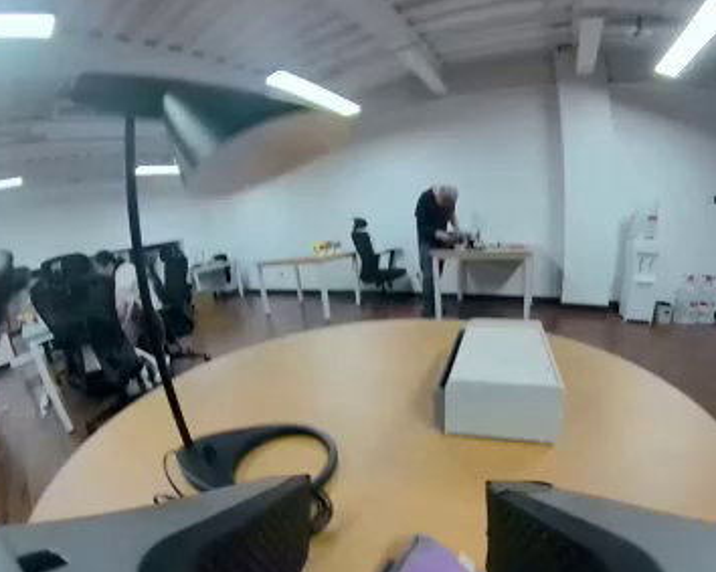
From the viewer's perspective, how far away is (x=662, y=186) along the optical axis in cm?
209.1

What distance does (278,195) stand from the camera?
4.815m

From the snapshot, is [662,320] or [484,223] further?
[484,223]

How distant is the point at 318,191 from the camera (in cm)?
439.9

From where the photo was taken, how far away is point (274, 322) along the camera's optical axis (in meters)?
3.687

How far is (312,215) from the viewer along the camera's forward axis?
14.897ft

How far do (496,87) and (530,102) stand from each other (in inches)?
15.87

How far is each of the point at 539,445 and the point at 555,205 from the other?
330.7cm

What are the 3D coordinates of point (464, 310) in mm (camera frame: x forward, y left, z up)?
(3148, -1148, -249)

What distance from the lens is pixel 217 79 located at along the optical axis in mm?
2609

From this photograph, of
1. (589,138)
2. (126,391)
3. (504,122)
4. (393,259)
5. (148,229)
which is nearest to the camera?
(126,391)

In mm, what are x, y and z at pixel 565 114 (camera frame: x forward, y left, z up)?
(2416, -1950, 1763)

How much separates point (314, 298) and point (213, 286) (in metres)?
2.294

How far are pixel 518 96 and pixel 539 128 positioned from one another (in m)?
0.417

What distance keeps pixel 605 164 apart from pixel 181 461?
139.44 inches

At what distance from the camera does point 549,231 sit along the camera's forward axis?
2.859 m

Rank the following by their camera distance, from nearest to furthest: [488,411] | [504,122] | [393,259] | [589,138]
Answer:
1. [488,411]
2. [589,138]
3. [504,122]
4. [393,259]

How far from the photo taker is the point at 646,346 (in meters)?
1.691

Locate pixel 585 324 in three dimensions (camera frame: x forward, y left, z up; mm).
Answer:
(2296, -2065, -302)

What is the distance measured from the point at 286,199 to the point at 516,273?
11.579 ft

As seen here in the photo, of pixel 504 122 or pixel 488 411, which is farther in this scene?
pixel 504 122

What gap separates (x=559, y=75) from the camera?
2.361m

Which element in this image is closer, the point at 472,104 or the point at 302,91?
the point at 302,91
